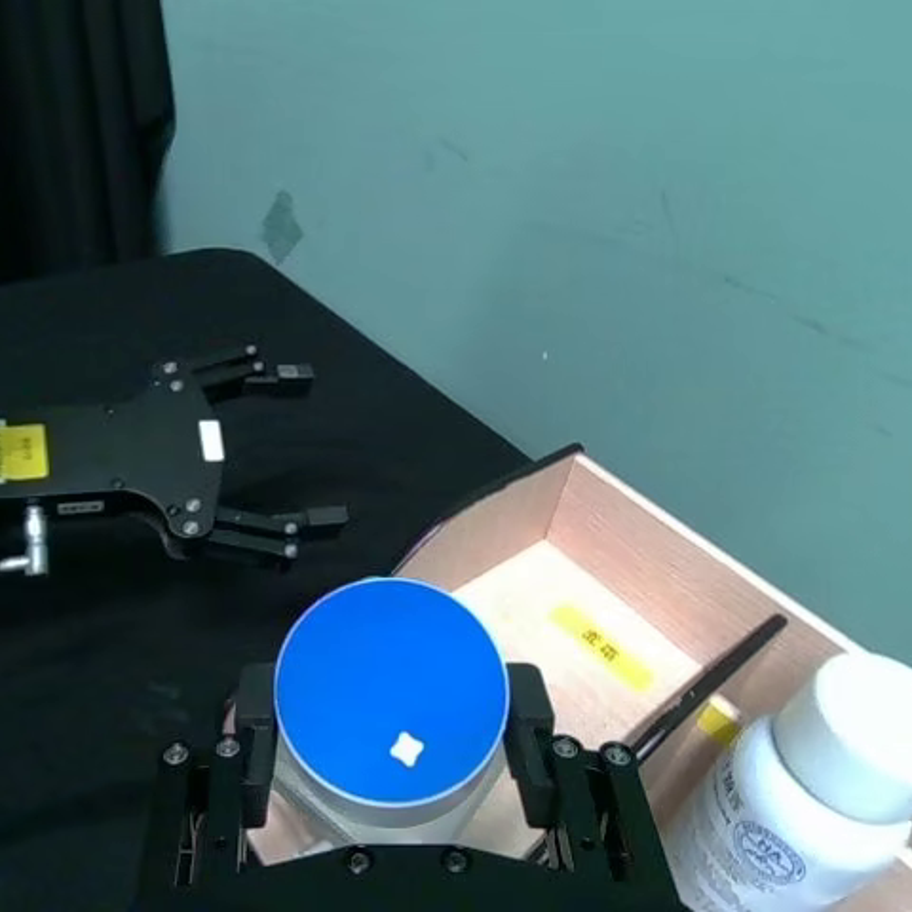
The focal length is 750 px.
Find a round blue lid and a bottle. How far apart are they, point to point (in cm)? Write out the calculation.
Round blue lid: at (392, 683), depth ≈ 14.7 cm
Bottle: at (806, 806), depth ≈ 18.9 cm
Difference in the image plane ≈ 11.7 cm
Depth difference = 18.9 - 14.7 = 4.2 cm
Total distance = √(difference in the image plane² + depth difference²) = √(11.7² + 4.2²) = 12.4 cm
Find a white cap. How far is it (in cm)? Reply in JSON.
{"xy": [869, 736], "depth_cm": 17.7}
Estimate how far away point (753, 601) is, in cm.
29.0
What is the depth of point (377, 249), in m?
0.64
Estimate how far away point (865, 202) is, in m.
0.35
